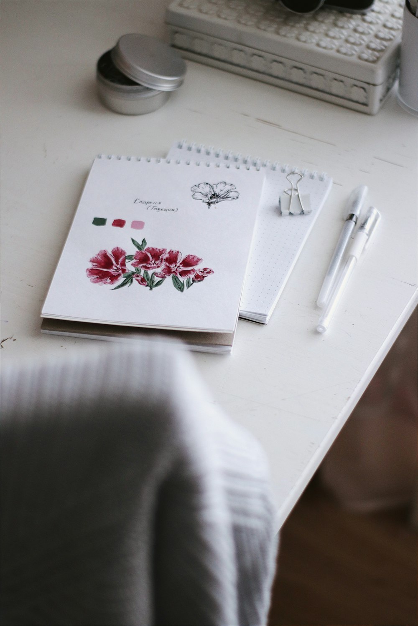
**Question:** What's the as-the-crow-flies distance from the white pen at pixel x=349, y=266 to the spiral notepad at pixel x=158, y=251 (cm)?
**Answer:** 15.3 cm

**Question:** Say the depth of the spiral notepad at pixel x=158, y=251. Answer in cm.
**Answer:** 69.4 cm

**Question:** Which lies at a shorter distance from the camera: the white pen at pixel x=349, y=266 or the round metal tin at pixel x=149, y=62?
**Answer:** the white pen

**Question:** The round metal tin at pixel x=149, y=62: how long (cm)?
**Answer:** 7.2 cm

